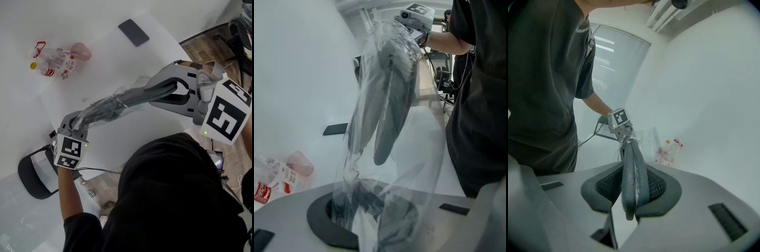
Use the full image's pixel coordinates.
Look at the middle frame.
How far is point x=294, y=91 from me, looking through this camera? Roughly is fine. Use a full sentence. Seen from the camera, point x=294, y=91 lies at a depth of 11 in.
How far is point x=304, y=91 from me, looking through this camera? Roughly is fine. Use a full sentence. Seen from the camera, point x=304, y=91 lies at a depth of 14 in.
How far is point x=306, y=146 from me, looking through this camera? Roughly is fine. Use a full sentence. Seen from the camera, point x=306, y=146 lies at a depth of 13 in.
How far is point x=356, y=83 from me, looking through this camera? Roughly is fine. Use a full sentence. Seen from the camera, point x=356, y=83 lies at a depth of 46 in.
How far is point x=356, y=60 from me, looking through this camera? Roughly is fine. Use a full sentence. Seen from the camera, point x=356, y=60 lies at a depth of 46 in.
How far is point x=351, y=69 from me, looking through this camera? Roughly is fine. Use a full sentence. Seen from the camera, point x=351, y=69 lies at a depth of 42 in.
